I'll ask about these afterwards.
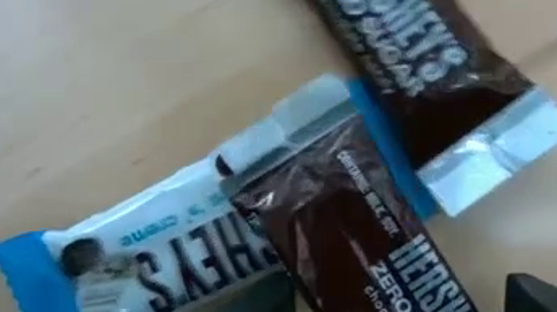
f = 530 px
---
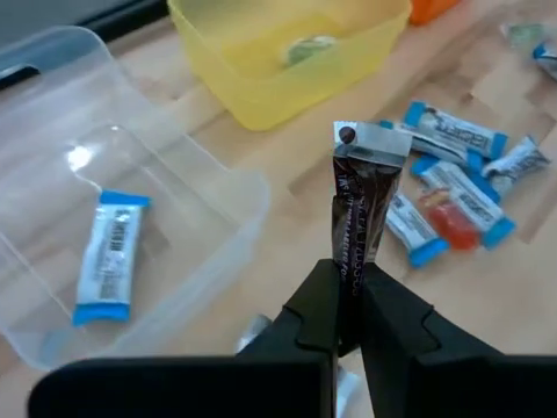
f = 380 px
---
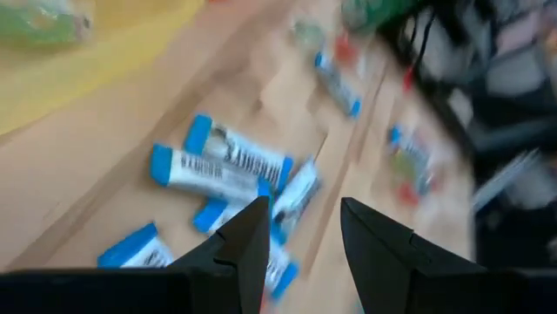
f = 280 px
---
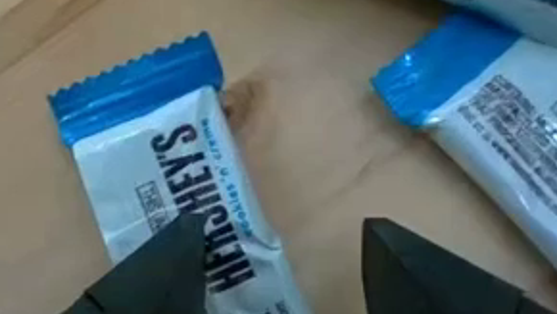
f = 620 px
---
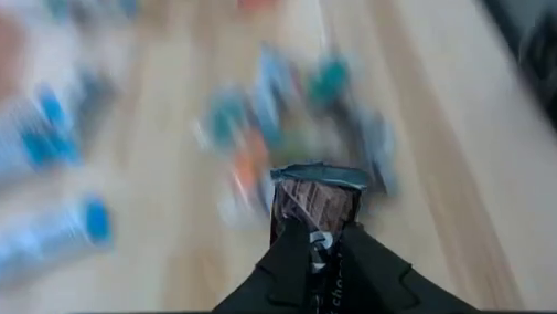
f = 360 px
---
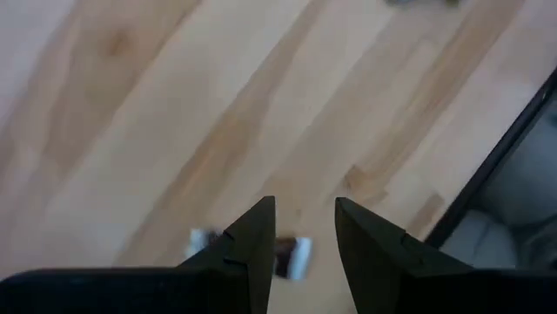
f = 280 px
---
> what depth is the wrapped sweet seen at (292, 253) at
approximately 186mm
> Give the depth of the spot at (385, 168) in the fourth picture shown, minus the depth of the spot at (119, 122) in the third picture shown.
-58mm
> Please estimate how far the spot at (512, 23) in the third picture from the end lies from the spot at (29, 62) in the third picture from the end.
approximately 95mm
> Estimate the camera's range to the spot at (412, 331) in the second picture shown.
approximately 63mm
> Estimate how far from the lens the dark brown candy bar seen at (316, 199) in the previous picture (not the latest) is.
approximately 105mm
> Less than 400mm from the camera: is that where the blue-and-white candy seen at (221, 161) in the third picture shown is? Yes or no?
yes
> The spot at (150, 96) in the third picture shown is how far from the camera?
approximately 199mm
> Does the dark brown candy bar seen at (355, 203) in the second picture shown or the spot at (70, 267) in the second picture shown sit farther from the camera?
the spot at (70, 267) in the second picture shown
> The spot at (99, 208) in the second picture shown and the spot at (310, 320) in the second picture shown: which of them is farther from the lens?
the spot at (99, 208) in the second picture shown
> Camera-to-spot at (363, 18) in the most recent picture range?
approximately 172mm
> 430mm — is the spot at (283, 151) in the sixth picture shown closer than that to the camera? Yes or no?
yes
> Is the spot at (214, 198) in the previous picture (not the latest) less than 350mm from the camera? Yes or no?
yes
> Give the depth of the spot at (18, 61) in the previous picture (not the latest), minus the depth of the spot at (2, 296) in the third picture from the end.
284mm
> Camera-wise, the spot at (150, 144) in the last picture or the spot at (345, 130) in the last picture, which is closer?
the spot at (150, 144) in the last picture
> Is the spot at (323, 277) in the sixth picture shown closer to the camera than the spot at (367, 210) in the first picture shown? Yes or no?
no
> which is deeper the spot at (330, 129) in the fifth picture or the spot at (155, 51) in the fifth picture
the spot at (155, 51) in the fifth picture
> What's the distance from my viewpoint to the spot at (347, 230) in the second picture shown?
approximately 93mm
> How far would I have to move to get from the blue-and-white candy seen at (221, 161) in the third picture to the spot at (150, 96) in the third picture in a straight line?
approximately 68mm
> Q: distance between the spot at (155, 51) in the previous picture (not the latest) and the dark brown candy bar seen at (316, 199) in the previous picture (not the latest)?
approximately 316mm
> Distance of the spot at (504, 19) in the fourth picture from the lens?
approximately 121mm
